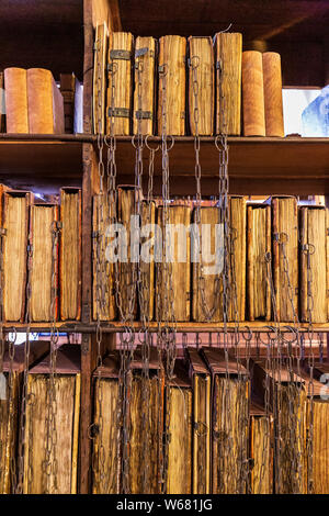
How far back from the lens is the wooden shelf seen at (155, 327) (centimetres)?
Answer:
115.4cm
Depth to the hanging chain seen at (52, 388), please. Use centimetres.
Answer:
113.2cm
What is the true 3D distance from the old book seen at (59, 428) to the hanging chain seen at (52, 388) (centimetres)?
Answer:
12.0cm
